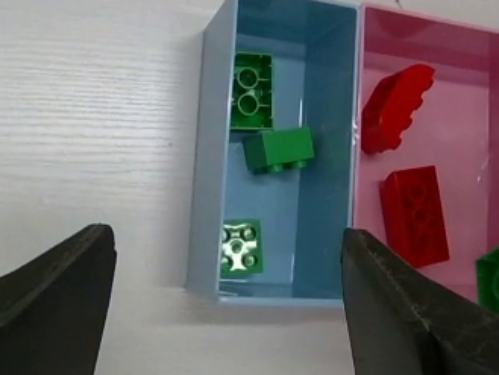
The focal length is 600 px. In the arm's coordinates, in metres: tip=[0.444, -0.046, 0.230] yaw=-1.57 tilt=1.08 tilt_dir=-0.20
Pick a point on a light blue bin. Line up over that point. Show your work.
Light blue bin: pixel (310, 35)
Where the gripper would land: (115, 255)
Gap right in the picture ≈ 0.112 m
Gap up in the picture ≈ 0.138 m
Picture right, in the arm's axes = (cos(yaw), sin(yaw)) = (cos(-1.57), sin(-1.57)) = (0.001, -1.000)
Picture up, in the arm's axes = (-sin(yaw), cos(yaw)) = (1.000, 0.001)
Move = gap right × picture right + gap up × picture up = 0.112 × (0.001, -1.000) + 0.138 × (1.000, 0.001) = (0.138, -0.112) m
Target = tip + move = (0.444, -0.046) + (0.138, -0.112) = (0.582, -0.158) m
Distance to move = √(0.138² + (-0.112)²) = 0.178 m
Lined up before the move (within 0.02 m)? 0.178 ≥ 0.02, so no
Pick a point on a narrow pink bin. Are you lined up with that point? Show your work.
Narrow pink bin: pixel (492, 122)
Where the gripper would land: (115, 255)
Gap right in the picture ≈ 0.267 m
Gap up in the picture ≈ 0.099 m
Picture right, in the arm's axes = (cos(yaw), sin(yaw)) = (cos(-1.57), sin(-1.57)) = (0.001, -1.000)
Picture up, in the arm's axes = (-sin(yaw), cos(yaw)) = (1.000, 0.001)
Move = gap right × picture right + gap up × picture up = 0.267 × (0.001, -1.000) + 0.099 × (1.000, 0.001) = (0.099, -0.267) m
Target = tip + move = (0.444, -0.046) + (0.099, -0.267) = (0.543, -0.313) m
Distance to move = √(0.099² + (-0.267)²) = 0.285 m
Lined up (within 0.02 m)? 0.285 ≥ 0.02, so no
